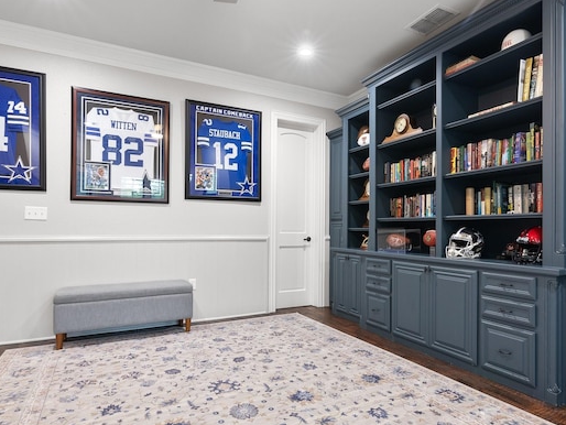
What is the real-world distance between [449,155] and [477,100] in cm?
62

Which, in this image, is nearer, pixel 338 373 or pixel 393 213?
pixel 338 373

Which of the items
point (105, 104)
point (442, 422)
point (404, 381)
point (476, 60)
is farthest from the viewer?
point (105, 104)

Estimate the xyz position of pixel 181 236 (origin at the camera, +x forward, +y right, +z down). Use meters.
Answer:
(4.23, -1.10, 0.26)

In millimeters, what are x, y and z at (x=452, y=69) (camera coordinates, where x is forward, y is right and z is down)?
(3111, 1399, -1175)

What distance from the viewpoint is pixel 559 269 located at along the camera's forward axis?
2172 mm

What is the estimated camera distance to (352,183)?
15.3 ft

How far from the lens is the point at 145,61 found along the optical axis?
4090 millimetres

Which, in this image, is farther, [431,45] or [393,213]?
[393,213]

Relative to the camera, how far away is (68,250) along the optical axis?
148 inches

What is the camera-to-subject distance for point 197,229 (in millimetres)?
4321

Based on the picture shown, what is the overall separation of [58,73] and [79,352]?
258 centimetres

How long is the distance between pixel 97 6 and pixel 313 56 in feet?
6.47

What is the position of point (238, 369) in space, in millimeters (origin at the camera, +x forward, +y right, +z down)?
(2814, -326, 1164)

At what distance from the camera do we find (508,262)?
102 inches

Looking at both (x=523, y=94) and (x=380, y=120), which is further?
(x=380, y=120)

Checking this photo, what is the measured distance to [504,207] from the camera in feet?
9.24

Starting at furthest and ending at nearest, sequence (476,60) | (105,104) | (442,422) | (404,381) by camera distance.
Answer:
(105,104)
(476,60)
(404,381)
(442,422)

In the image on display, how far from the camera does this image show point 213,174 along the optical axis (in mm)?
4398

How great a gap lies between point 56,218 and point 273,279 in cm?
236

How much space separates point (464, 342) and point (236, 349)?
1844 mm

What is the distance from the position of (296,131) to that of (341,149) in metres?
0.67

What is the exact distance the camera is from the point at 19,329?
11.7 ft
